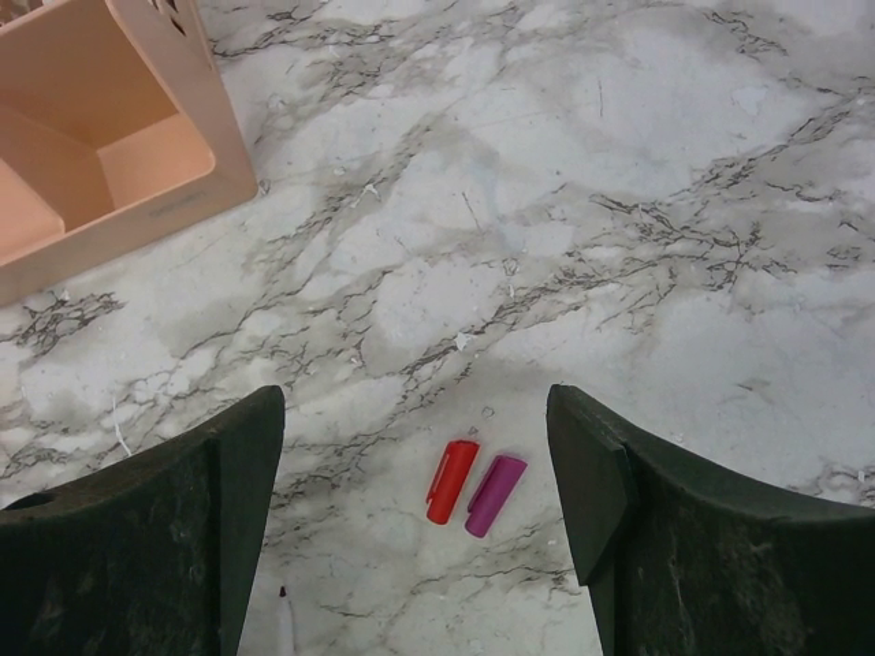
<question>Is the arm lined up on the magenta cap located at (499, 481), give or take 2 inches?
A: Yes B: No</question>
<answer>B</answer>
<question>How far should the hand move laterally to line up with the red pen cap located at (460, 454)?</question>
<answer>right: 0.7 inches</answer>
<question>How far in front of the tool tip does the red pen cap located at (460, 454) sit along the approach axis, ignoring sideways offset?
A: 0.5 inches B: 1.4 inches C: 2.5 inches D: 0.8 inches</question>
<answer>B</answer>
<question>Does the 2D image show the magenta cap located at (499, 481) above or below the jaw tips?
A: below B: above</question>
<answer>A</answer>
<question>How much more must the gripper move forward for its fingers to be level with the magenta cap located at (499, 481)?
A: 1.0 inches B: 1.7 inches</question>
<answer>A</answer>
